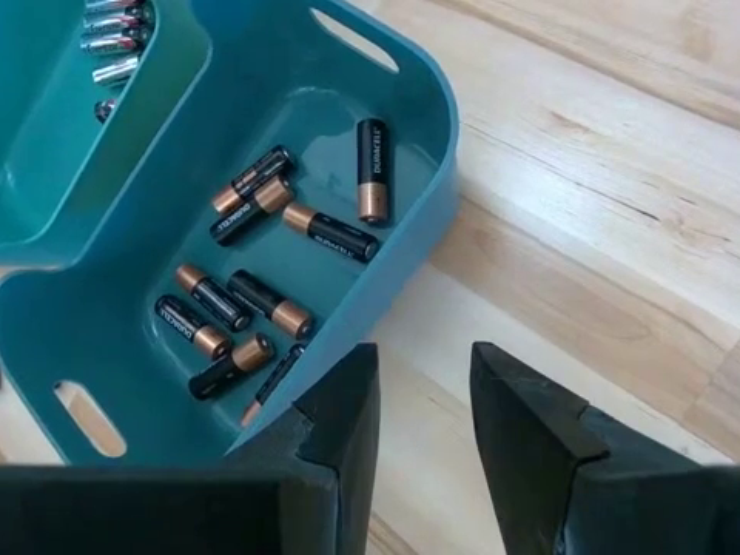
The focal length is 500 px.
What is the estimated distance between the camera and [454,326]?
0.229 metres

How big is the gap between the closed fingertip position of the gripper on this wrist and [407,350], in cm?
12.8

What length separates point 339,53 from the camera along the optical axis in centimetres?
21.9

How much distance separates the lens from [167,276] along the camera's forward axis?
11.15 inches

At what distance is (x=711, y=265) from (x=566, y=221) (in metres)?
0.057

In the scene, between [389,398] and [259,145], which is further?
[259,145]

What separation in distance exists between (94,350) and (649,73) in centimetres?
28.8

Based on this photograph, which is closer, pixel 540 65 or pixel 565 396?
pixel 565 396

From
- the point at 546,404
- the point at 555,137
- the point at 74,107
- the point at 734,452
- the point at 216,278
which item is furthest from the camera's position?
the point at 74,107

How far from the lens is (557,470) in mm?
64

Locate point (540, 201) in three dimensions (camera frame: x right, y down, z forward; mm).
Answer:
(75, -34, 223)

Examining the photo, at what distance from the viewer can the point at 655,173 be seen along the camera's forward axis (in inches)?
8.16

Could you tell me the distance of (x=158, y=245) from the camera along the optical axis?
273 millimetres

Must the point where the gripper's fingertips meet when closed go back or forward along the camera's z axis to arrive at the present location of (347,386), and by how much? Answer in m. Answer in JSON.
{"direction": "back", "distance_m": 0.026}

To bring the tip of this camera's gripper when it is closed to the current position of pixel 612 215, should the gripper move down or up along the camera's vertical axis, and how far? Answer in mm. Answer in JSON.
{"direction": "up", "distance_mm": 46}

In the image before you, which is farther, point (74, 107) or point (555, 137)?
point (74, 107)

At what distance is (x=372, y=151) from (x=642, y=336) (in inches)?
5.60

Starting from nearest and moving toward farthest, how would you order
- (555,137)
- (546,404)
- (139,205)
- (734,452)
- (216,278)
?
(546,404) → (734,452) → (555,137) → (139,205) → (216,278)

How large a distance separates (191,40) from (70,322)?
0.160 m

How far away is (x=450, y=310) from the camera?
0.758ft

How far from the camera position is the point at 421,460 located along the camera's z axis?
0.746 ft

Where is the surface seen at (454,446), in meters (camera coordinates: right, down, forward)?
(0.037, 0.075, 0.223)

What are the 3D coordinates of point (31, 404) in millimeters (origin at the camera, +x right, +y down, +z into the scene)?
(-142, 53, 208)

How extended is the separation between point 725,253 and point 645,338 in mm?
44

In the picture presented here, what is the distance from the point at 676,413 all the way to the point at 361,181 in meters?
0.165

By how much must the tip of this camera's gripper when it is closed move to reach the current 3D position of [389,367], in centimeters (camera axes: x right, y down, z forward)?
(-0.1, 2.3, 12.9)

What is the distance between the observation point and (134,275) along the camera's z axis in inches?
10.76
